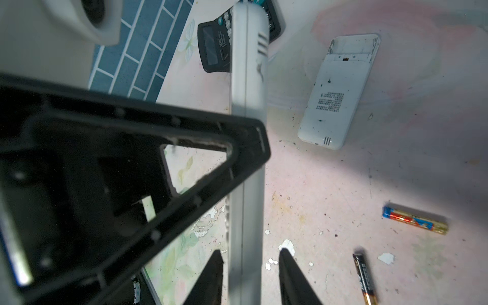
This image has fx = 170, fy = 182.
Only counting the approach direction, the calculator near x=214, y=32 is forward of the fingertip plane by 34 centimetres.
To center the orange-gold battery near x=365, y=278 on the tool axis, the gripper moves 11 centimetres to the right and 8 centimetres down.
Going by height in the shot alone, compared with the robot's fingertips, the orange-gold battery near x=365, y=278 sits lower.
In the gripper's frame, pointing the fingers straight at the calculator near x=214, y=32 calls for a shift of 6 centimetres to the left and 14 centimetres up.
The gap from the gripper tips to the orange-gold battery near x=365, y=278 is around 15 centimetres.
